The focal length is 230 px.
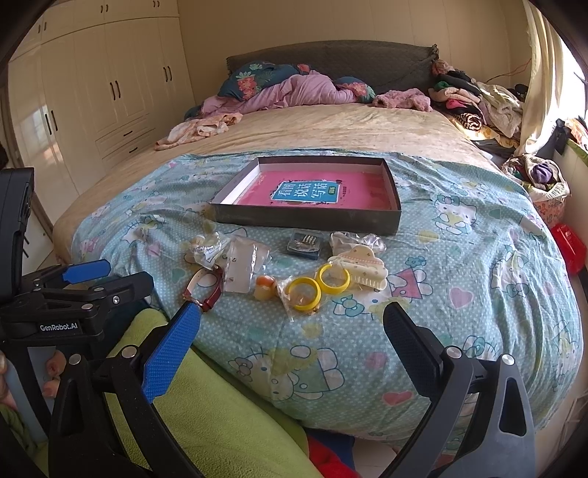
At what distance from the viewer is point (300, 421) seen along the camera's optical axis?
0.771ft

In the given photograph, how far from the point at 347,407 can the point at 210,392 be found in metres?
0.15

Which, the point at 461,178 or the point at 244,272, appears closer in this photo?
the point at 244,272

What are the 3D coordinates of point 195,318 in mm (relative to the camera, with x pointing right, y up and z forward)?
(-51, -41, 106)

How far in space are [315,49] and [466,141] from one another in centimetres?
171.9

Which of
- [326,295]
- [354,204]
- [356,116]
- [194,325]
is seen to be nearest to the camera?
[194,325]

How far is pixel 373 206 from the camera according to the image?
36.3 centimetres

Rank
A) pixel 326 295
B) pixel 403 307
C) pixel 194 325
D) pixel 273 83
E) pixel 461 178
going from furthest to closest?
pixel 273 83, pixel 461 178, pixel 326 295, pixel 403 307, pixel 194 325

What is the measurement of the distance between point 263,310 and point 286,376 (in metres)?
0.08

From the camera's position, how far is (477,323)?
183mm

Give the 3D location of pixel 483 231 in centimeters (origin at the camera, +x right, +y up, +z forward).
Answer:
(32.9, 1.7, 28.4)

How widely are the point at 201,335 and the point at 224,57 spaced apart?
9.609ft

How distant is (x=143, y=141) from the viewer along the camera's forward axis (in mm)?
1911

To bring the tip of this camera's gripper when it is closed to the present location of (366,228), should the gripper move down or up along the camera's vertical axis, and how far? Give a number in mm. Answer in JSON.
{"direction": "up", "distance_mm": 56}

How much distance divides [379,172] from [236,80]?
1.38 metres

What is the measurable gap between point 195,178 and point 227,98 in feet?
3.83

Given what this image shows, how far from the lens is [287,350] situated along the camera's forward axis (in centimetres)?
22.4

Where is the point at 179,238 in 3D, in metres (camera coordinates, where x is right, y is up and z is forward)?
(-0.202, 0.005, 0.370)

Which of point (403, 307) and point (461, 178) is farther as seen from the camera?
point (461, 178)

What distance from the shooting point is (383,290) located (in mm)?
251

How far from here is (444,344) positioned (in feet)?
0.60

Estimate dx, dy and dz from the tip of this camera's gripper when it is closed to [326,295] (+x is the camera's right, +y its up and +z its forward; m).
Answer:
(0.039, -0.028, 0.130)

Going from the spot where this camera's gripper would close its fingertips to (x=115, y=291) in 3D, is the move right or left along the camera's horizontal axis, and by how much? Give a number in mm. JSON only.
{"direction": "left", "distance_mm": 113}

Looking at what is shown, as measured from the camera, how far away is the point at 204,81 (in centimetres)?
221.1

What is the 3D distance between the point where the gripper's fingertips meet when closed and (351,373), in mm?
136

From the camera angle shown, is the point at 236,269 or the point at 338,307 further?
the point at 236,269

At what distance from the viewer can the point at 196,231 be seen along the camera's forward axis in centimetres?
37.6
